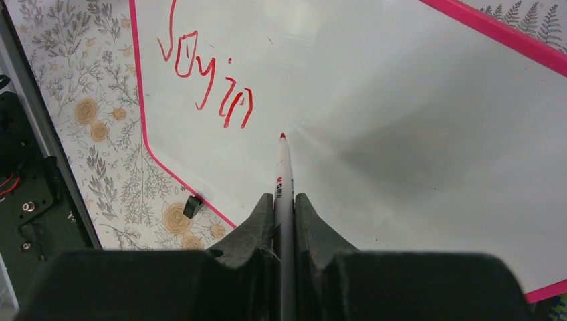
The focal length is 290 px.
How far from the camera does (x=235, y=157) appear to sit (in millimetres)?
260

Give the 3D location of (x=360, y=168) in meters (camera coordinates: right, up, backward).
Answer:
(0.049, -0.003, -0.190)

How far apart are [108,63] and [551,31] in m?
0.572

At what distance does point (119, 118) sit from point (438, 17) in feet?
1.355

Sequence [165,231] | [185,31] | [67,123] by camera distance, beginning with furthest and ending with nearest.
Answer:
[67,123], [165,231], [185,31]

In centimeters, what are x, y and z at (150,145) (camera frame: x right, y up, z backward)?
(-16.3, 2.2, -34.6)

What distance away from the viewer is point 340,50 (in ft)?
0.519

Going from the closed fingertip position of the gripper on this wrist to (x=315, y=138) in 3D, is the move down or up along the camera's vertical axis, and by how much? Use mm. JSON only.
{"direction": "up", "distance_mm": 36}

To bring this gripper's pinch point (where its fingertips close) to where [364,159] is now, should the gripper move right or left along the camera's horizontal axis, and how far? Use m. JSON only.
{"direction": "right", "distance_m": 0.051}

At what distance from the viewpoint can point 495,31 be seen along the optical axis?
0.116m

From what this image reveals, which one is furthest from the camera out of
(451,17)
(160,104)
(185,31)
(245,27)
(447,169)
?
(160,104)

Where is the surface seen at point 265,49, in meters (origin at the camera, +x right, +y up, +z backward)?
(-0.014, 0.074, -0.185)

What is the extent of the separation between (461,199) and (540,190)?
35mm

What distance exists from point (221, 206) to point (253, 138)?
0.122 metres

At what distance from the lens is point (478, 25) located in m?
0.118

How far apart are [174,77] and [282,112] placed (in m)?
0.112

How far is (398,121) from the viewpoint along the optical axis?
0.160 metres

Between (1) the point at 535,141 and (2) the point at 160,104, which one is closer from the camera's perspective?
(1) the point at 535,141

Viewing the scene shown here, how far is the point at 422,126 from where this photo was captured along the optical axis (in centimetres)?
15.4

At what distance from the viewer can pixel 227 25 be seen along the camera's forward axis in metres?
0.192

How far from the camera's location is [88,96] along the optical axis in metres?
0.420

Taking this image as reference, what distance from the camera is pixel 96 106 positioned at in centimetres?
41.5

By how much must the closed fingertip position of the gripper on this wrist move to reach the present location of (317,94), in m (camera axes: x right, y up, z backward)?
(0.020, 0.062, -0.031)

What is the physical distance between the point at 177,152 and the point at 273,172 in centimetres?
13.2

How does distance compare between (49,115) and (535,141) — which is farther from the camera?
(49,115)

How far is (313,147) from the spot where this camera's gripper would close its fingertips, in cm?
6.5
